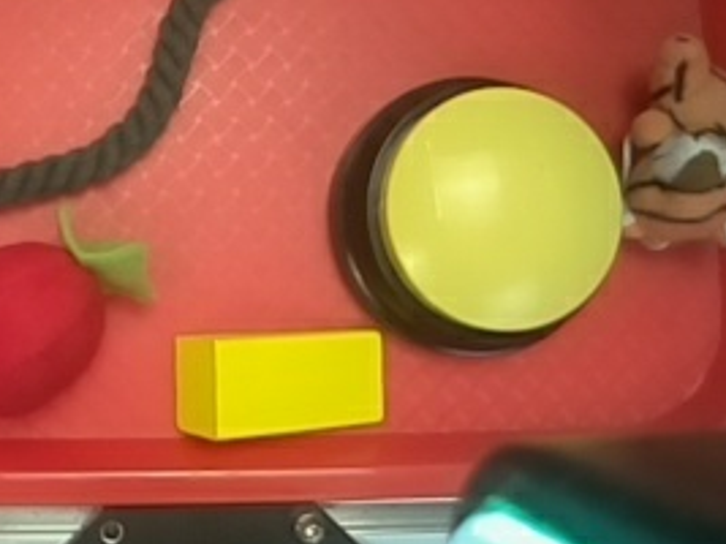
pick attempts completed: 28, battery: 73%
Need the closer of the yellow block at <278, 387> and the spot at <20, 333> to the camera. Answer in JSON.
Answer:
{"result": "spot at <20, 333>"}
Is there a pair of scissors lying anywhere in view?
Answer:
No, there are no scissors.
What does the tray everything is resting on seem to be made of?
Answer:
It looks like it's made of textured plastic.
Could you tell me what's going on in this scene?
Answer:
A red tray holds a big round yellow button on a black base, a yellow block, a dark twisted rope, a red fruit-like toy with a green leaf, and part of an orange striped plush animal. A dark object with a teal glow pokes in at the bottom right, and some metal framing shows below the tray.
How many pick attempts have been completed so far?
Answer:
28 pick attempts
